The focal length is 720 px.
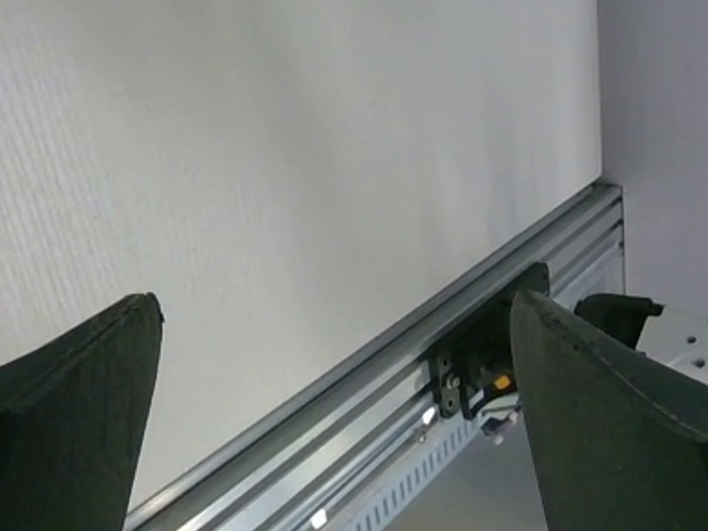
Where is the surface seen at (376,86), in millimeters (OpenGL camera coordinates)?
(16, 126, -497)

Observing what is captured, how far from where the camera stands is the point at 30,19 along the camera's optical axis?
1.005ft

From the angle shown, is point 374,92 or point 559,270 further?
point 559,270

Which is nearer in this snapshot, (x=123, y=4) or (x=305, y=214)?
(x=123, y=4)

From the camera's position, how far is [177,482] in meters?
0.42

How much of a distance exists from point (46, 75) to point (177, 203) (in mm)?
98

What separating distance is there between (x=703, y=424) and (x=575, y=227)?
2.420ft

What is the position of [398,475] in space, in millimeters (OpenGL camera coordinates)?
(36, -169, -590)

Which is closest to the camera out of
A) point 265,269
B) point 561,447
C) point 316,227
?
point 561,447

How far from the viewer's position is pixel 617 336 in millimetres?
576

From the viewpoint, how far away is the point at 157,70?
36.1 cm

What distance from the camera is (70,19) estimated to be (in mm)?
320

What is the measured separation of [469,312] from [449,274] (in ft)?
0.16

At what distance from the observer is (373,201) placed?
0.52 m

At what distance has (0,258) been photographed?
12.46 inches

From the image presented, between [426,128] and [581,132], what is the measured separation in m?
0.29

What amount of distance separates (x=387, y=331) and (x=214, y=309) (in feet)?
0.58

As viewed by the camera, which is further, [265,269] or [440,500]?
[440,500]

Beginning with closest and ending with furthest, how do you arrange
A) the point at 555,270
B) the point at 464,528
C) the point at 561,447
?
the point at 561,447
the point at 464,528
the point at 555,270

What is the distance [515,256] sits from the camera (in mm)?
699

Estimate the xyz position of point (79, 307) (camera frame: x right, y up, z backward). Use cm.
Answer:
(-13.7, -2.1, -35.1)

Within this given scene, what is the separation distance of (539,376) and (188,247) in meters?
0.30

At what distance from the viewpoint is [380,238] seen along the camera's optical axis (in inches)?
20.84
